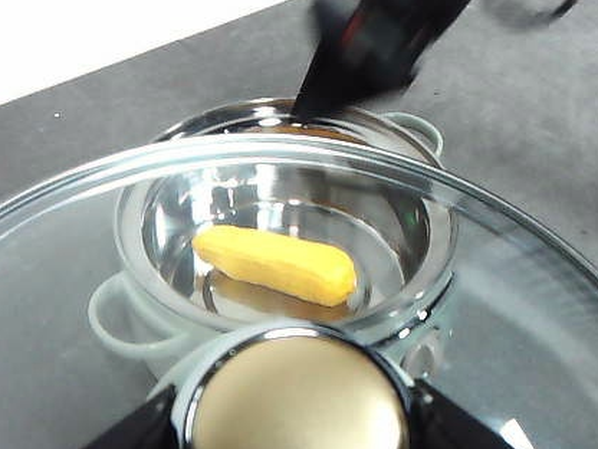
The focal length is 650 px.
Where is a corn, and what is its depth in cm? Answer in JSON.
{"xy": [315, 271], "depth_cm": 42.2}
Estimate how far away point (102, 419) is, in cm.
49.2
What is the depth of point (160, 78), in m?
0.795
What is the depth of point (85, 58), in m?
0.788
